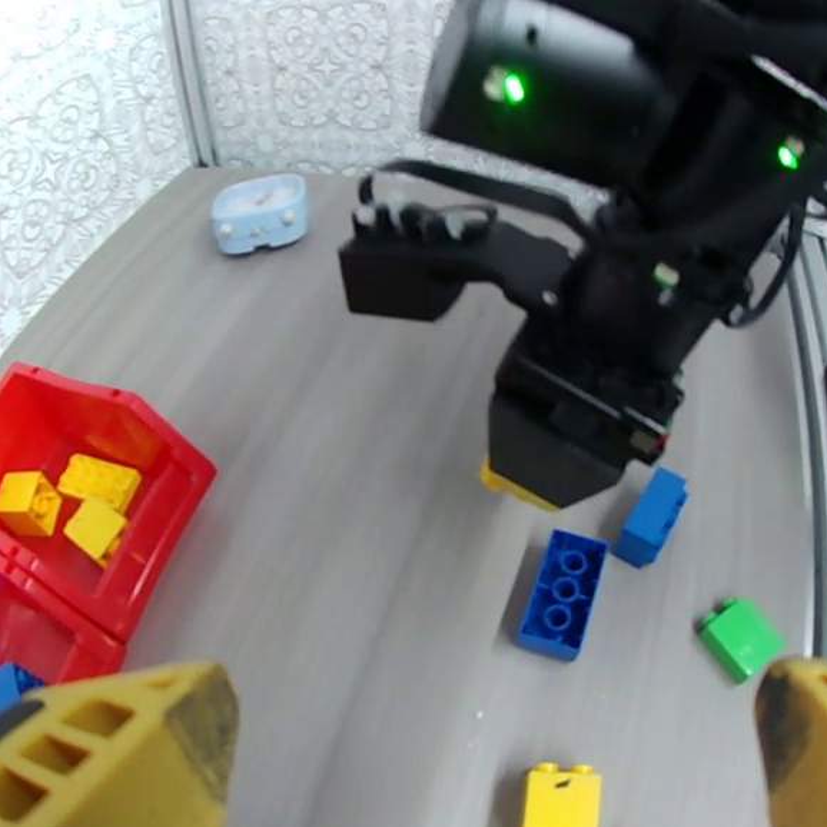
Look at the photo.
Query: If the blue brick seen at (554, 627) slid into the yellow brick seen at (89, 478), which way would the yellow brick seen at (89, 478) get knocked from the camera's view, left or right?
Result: left
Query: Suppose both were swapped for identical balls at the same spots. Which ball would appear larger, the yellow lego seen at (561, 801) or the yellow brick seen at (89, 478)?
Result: the yellow lego
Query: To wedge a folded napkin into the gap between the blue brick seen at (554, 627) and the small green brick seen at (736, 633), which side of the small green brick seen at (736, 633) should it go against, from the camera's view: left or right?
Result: left
